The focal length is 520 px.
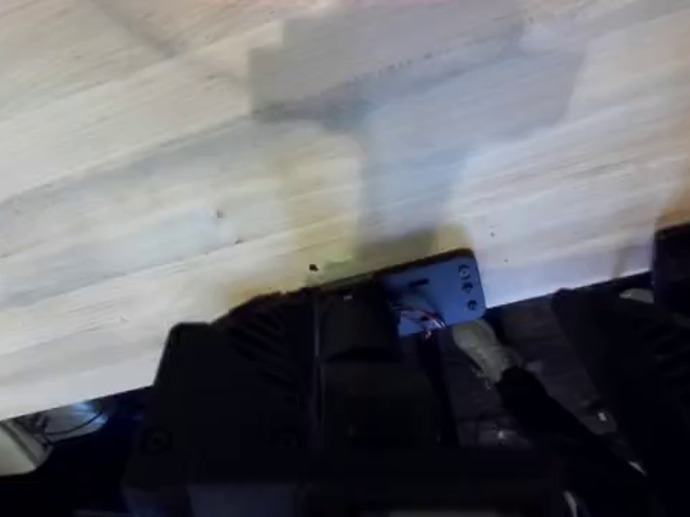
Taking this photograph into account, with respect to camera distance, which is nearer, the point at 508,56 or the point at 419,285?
the point at 508,56

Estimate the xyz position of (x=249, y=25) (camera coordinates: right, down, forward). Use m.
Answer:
(-0.053, -0.129, 0.289)

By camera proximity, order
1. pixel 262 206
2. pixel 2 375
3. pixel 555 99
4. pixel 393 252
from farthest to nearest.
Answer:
pixel 2 375 > pixel 393 252 > pixel 262 206 > pixel 555 99

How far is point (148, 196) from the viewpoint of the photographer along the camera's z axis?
357mm

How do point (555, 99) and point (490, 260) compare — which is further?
point (490, 260)

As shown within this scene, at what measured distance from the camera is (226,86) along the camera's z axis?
31.1cm

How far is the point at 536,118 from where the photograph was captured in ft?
1.09

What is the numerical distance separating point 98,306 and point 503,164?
1.093 ft

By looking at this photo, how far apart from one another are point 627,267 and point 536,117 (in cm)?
16.2

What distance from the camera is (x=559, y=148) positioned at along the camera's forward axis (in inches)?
13.67

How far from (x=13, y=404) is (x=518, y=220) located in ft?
1.65

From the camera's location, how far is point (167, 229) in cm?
37.5

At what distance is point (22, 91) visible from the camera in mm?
306

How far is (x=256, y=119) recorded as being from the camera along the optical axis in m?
0.32

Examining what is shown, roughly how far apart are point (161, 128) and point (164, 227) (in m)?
0.08

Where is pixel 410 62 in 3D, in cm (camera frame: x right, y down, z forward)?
(3.7, -11.3, 30.7)

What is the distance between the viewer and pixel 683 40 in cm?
30.7

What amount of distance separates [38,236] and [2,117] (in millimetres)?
94

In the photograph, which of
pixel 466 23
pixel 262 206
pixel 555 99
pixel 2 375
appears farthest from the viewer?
pixel 2 375

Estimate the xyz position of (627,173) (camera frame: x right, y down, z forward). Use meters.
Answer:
(0.188, -0.057, 0.362)

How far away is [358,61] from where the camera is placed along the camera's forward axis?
30.5cm

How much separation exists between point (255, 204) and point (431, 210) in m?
0.12

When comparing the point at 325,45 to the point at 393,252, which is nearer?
the point at 325,45
